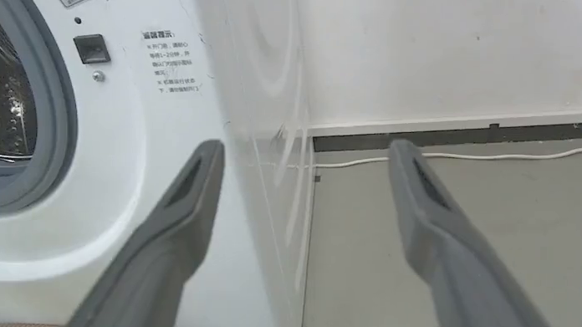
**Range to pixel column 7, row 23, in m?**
0.314 metres.

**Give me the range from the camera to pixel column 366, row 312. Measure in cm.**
64.3 centimetres.

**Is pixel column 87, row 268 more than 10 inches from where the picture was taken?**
Yes.

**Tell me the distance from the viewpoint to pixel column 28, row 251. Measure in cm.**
47.1 centimetres.

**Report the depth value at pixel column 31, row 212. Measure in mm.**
437 millimetres.

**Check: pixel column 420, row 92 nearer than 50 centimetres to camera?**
No.

